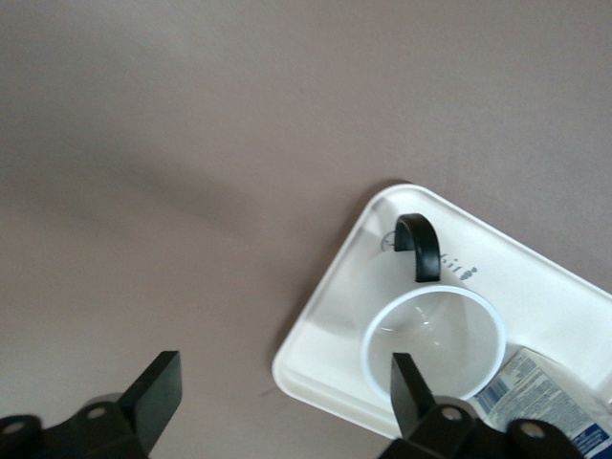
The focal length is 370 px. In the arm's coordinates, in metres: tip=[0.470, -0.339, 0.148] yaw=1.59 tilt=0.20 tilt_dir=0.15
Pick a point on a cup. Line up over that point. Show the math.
Cup: pixel (436, 344)
Going straight down, the gripper lands at: (291, 257)
Error right in the picture: about 0.113 m
Error up in the picture: about -0.062 m
Picture right, in the arm's axes = (cos(yaw), sin(yaw)) = (cos(1.59), sin(1.59)) = (-0.019, 1.000)
Picture up, in the arm's axes = (-sin(yaw), cos(yaw)) = (-1.000, -0.019)
Move = error right * picture right + error up * picture up = 0.113 * (-0.019, 1.000) + (-0.062) * (-1.000, -0.019) = (0.060, 0.114) m
Goal = tip + move = (0.470, -0.339) + (0.060, 0.114) = (0.530, -0.225) m
Length of the move = sqrt(0.060^2 + 0.114^2) = 0.129 m
Lined up before the move (within 0.02 m)? 0.129 >= 0.02, so no
